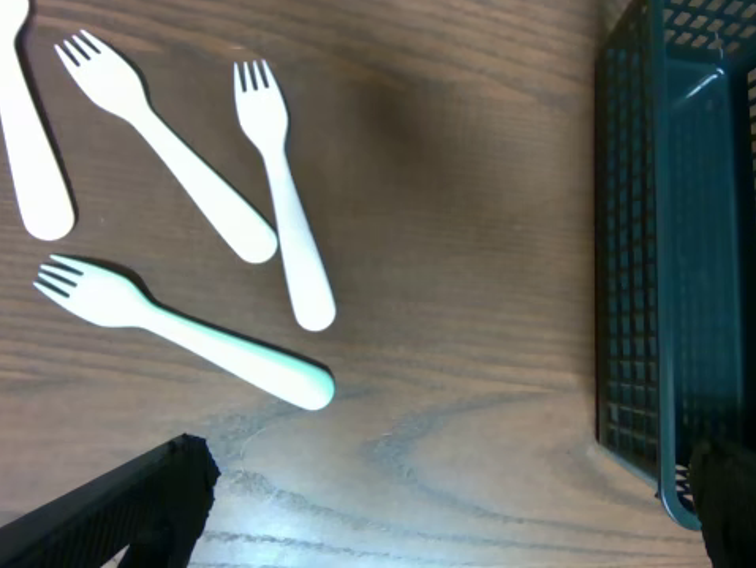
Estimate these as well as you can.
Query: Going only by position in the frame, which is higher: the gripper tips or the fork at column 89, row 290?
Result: The fork at column 89, row 290 is higher in the frame.
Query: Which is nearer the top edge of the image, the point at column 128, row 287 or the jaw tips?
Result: The point at column 128, row 287 is closer to the top edge than the jaw tips.
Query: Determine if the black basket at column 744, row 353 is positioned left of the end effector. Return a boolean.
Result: false
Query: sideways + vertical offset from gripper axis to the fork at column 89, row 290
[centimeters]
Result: In the gripper's own frame, pointing the fingers straight at the fork at column 89, row 290 calls for a shift of 17.8 cm to the left and 4.2 cm down.
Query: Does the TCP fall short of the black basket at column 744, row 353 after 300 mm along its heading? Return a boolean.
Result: false
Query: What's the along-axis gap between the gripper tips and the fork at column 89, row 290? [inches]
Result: The fork at column 89, row 290 is 6.1 in ahead.
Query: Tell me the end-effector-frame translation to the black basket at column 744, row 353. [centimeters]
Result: It's 19.0 cm to the right, 11.0 cm down and 20.3 cm forward in the gripper's frame.
